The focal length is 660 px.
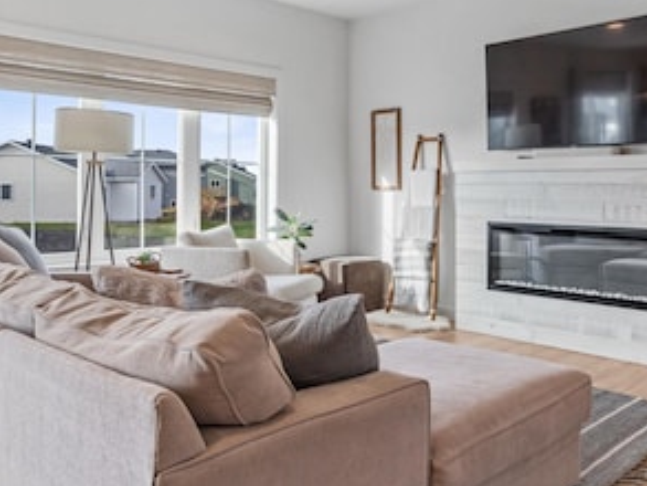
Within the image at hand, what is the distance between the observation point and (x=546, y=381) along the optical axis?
2214 millimetres

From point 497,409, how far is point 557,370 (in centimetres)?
49

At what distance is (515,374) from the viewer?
225 cm

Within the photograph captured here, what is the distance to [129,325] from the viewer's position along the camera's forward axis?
159 centimetres

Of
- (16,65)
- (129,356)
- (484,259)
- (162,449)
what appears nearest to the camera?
(162,449)

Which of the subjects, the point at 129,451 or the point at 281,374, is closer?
the point at 129,451

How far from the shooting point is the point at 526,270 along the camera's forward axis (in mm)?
4740

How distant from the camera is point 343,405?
1522 millimetres

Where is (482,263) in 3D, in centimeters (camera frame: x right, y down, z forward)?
(122, 15, 498)

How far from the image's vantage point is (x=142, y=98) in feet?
15.6

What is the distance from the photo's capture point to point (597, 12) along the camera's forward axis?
14.0 feet

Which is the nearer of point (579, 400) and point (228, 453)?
point (228, 453)

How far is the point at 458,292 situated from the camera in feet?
16.9

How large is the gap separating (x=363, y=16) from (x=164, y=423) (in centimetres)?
527

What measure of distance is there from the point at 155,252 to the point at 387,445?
324cm

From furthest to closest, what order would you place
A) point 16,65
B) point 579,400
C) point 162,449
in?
point 16,65, point 579,400, point 162,449

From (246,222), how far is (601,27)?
313cm

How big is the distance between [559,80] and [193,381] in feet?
12.6

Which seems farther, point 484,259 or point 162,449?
point 484,259

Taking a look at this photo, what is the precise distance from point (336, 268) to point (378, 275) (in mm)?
413

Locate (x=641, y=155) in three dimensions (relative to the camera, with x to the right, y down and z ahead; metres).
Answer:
(2.04, -0.56, 4.06)

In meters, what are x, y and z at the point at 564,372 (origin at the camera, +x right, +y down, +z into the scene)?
(0.86, 0.45, 2.33)

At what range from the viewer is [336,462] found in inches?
58.3
